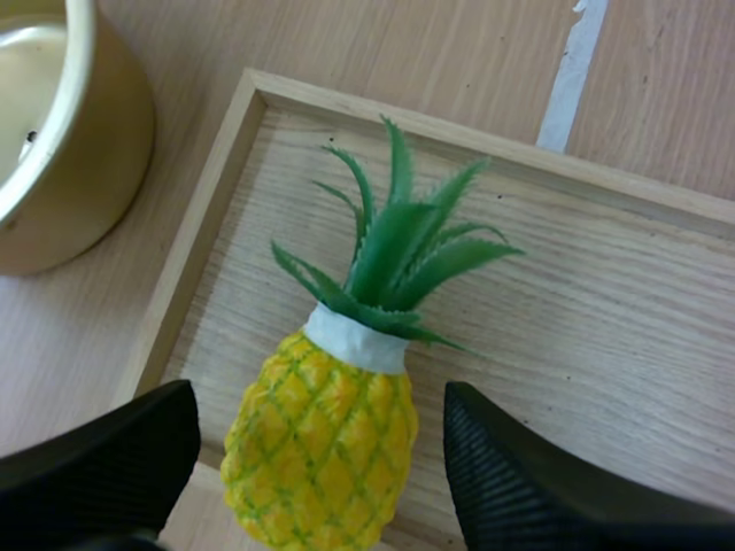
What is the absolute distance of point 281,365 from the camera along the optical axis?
13.2 cm

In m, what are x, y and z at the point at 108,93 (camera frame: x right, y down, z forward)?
(-0.097, -0.069, 0.163)

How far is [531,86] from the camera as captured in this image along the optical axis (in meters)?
0.193

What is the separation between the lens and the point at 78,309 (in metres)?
0.205

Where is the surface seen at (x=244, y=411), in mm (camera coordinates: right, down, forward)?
(-38, 39, 133)

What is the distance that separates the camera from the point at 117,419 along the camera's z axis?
8.7 centimetres

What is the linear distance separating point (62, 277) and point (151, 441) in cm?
15.7

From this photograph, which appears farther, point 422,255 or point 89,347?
point 89,347

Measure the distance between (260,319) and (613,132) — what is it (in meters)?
0.168

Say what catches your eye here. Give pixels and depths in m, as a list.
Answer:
- wooden tray (196, 246): 0.181 m
- pineapple (327, 449): 0.120 m

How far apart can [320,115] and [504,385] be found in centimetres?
13.2

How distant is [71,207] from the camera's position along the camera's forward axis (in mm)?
168

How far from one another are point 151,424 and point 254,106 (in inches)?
5.52

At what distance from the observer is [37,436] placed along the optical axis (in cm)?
19.9

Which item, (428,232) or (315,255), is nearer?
(428,232)

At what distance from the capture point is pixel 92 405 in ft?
0.649

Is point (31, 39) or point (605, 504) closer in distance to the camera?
point (605, 504)

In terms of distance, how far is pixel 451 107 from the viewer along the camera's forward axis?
19.7 centimetres
